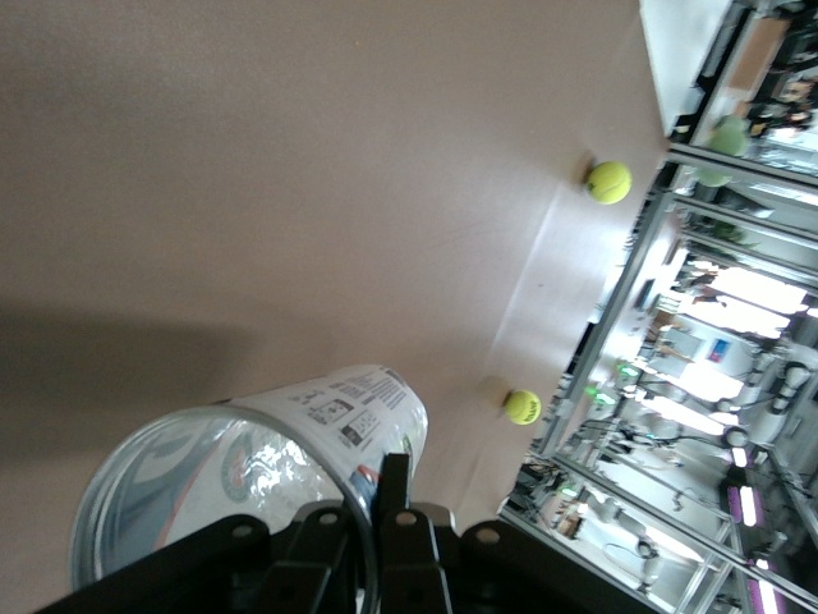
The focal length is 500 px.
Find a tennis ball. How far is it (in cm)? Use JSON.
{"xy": [609, 182], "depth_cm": 81.8}
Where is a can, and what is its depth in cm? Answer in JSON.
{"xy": [271, 453], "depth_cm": 21.0}
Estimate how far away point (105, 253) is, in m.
0.22
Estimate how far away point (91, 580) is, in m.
0.15
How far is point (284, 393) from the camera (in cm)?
15.7
